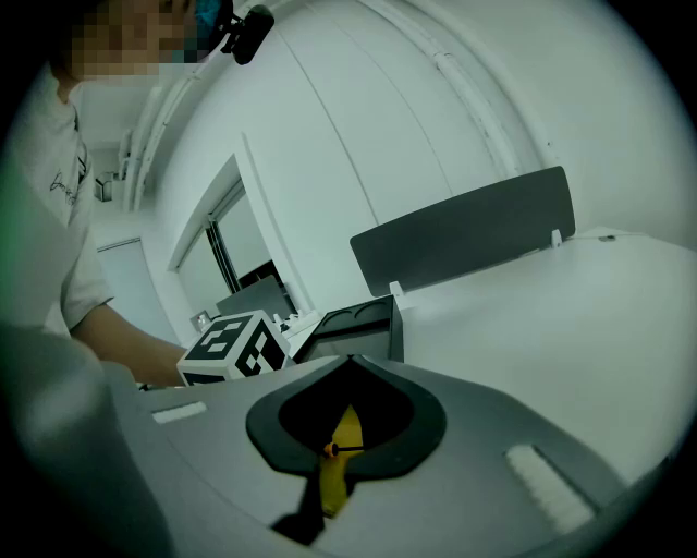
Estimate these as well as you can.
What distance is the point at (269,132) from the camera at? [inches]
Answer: I'd say 25.2 in.
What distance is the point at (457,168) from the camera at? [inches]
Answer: I'd say 18.6 in.
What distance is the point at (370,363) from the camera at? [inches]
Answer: I'd say 3.6 in.
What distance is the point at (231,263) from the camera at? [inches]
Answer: I'd say 49.4 in.
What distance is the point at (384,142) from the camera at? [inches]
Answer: I'd say 20.6 in.
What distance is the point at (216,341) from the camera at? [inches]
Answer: I'd say 4.2 in.
